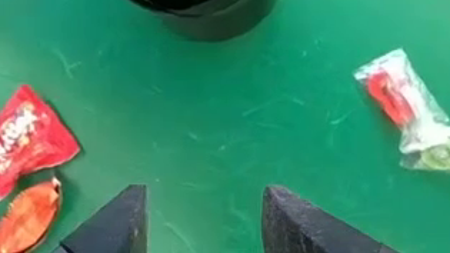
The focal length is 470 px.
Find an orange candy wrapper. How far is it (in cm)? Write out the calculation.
Pixel: (33, 209)
Endpoints: (9, 210), (46, 233)
Apparent span = √((46 - 9)² + (233 - 210)²) = 44 px
Real span ≈ 3.4 cm
Depth = focal length · real span / apparent span = 470 · 3.4 / 44 = 36.3 cm
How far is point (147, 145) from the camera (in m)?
0.36
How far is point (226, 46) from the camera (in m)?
0.37
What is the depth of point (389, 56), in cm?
33.8
